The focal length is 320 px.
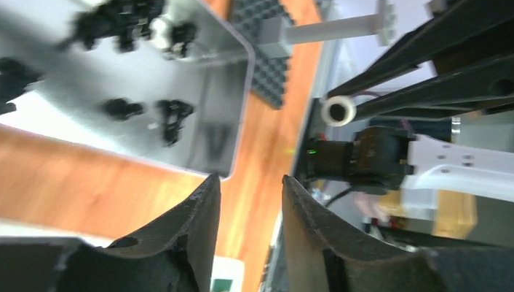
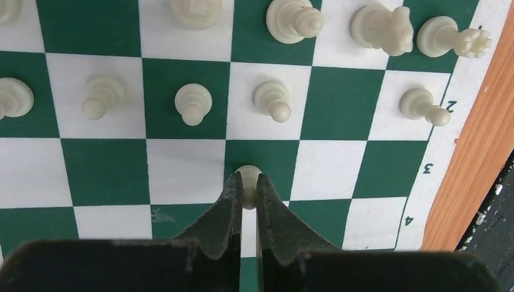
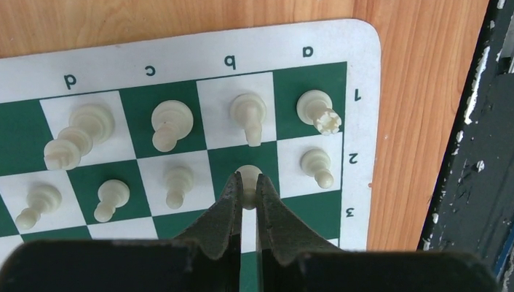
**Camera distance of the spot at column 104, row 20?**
13.6 centimetres.

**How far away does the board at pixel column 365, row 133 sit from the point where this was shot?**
17.3 centimetres.

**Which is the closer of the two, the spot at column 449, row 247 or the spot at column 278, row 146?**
The spot at column 278, row 146.

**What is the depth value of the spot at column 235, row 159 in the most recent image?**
17.0 centimetres.

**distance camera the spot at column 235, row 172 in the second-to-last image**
14.5 centimetres.

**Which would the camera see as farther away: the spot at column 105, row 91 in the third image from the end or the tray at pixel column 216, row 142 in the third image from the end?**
The tray at pixel column 216, row 142 in the third image from the end.

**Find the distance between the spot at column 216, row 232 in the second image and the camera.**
8.2 centimetres.

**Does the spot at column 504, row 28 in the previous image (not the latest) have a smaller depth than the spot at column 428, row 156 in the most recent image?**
Yes.

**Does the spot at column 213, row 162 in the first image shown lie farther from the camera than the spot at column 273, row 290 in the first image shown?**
No.

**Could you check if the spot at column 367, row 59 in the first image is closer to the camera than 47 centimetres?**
No.

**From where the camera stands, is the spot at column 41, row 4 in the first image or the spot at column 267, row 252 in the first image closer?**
The spot at column 41, row 4 in the first image.

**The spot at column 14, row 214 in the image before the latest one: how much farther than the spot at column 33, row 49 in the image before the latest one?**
2.9 centimetres.

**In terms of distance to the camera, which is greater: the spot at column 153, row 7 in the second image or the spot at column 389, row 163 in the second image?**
The spot at column 389, row 163 in the second image.

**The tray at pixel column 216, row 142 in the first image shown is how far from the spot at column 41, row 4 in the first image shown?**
14.7 centimetres.

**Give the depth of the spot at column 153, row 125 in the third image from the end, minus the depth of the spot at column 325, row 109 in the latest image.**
9.5 centimetres.

